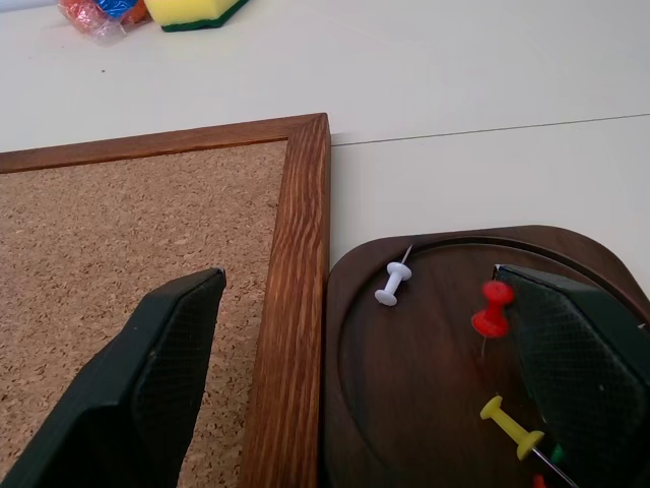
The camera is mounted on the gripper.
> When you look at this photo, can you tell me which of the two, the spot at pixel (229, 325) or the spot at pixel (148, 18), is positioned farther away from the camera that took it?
The spot at pixel (148, 18).
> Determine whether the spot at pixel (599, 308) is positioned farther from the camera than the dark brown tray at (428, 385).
No.
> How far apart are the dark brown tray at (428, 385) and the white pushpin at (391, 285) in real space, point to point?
3.2 cm.
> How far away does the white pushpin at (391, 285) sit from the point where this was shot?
12.6 cm.
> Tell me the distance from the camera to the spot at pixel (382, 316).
12.3 cm.
